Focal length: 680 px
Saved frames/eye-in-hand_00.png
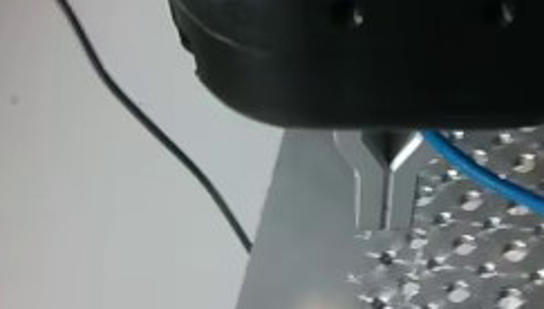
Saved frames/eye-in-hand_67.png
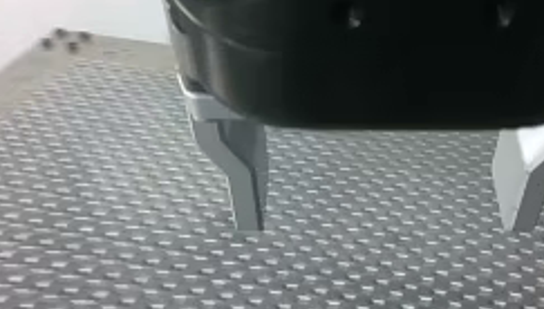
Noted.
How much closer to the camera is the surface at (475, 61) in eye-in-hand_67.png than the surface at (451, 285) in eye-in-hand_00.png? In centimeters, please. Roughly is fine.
18 centimetres
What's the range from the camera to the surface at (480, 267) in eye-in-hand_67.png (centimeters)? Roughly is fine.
approximately 47 centimetres
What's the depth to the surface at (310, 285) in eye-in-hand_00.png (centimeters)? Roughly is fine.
approximately 29 centimetres
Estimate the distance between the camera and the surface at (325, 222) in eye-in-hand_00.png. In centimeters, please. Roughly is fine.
approximately 30 centimetres
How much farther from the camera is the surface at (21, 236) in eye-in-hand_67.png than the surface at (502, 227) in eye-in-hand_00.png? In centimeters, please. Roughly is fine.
24 centimetres
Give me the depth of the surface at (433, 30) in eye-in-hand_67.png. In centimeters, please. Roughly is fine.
approximately 8 centimetres
